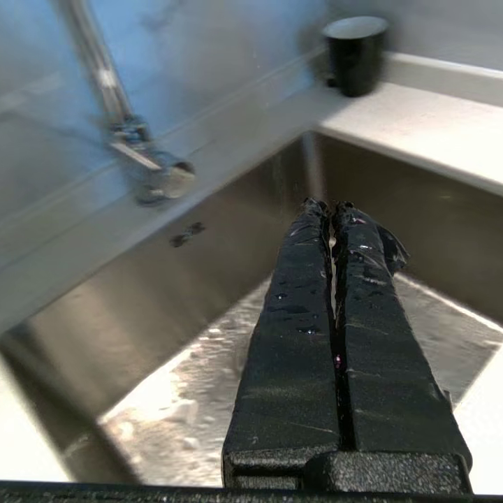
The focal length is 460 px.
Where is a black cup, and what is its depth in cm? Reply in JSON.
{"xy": [355, 52], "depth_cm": 66.0}
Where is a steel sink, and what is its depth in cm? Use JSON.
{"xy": [261, 230], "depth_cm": 69.5}
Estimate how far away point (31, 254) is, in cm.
55.3
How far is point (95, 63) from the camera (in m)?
0.478
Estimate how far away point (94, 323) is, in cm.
55.8
